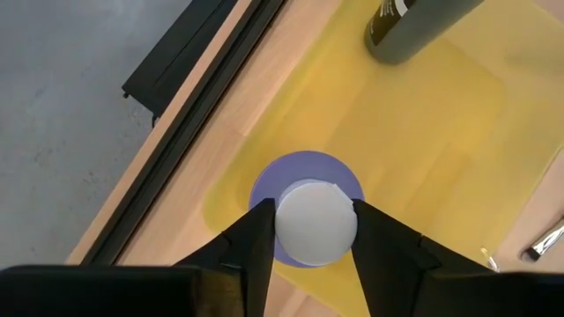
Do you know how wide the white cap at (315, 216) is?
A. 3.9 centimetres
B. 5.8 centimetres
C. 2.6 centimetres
C

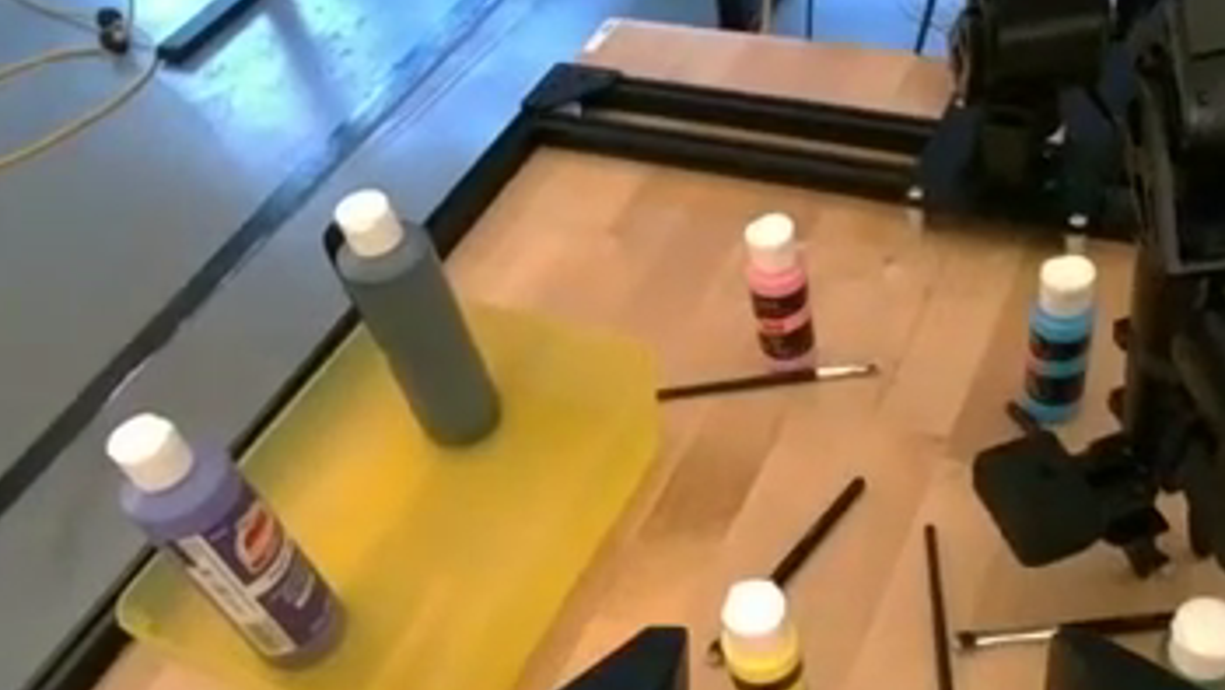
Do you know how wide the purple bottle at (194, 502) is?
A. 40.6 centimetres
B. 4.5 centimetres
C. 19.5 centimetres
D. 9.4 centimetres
B

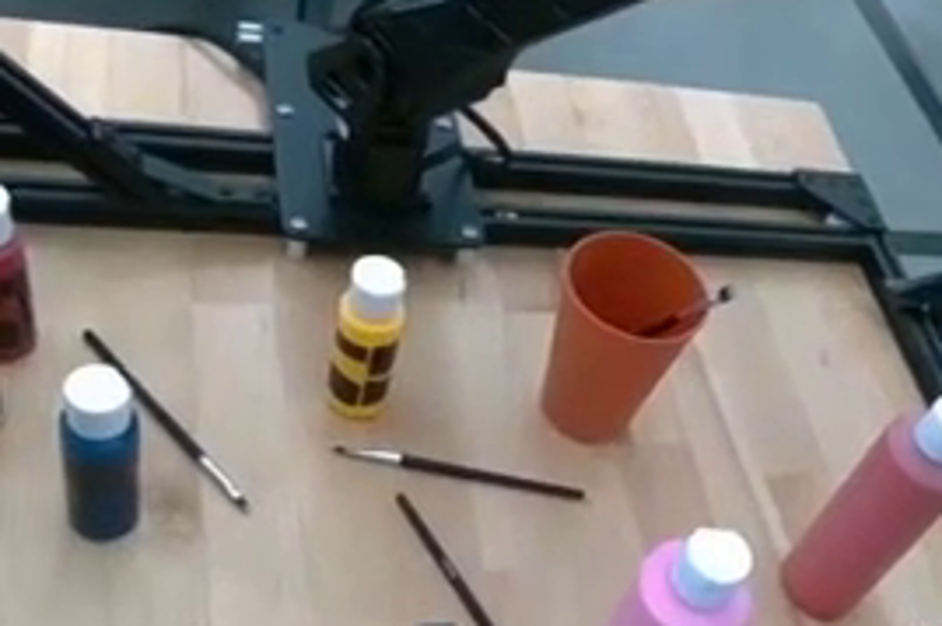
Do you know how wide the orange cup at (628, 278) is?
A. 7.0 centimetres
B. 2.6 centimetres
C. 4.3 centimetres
A

